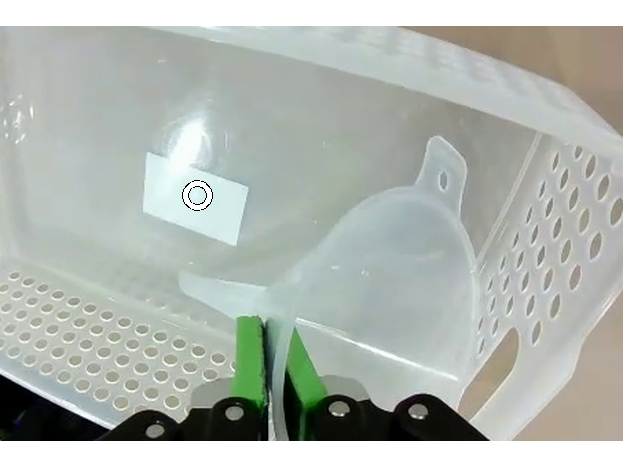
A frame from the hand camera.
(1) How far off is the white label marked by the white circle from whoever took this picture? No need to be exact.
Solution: about 23 cm
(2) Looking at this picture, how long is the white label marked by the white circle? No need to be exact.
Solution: about 5 cm
